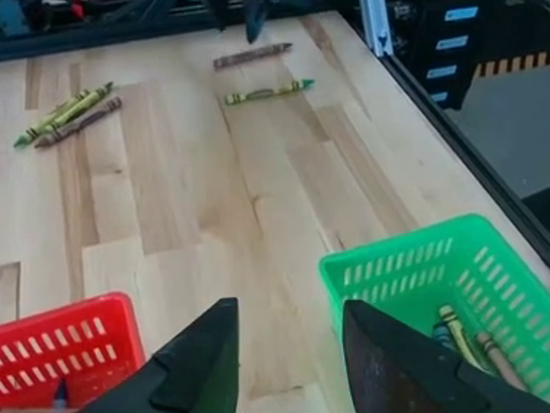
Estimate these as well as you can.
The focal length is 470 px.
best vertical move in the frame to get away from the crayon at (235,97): down
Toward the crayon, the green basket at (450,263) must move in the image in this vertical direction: up.
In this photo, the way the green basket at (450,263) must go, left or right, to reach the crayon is left.
